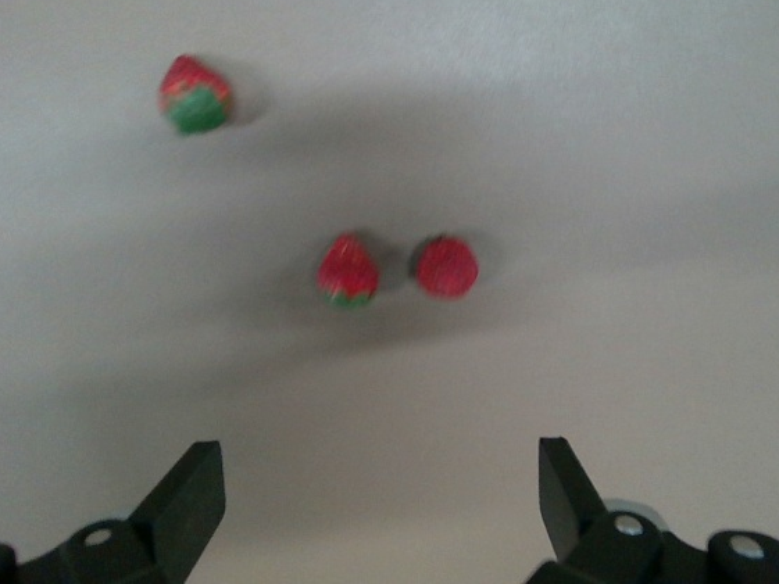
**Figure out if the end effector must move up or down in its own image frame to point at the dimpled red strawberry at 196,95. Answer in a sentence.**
It's up.

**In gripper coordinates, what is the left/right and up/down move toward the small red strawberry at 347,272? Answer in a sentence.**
Move 0.9 inches left and 1.5 inches up.

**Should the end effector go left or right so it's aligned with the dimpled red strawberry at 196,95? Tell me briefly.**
Hmm, left.

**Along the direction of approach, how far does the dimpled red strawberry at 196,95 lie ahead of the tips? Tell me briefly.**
3.9 inches in the pointing direction.

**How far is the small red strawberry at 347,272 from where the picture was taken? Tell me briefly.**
10.8 inches.

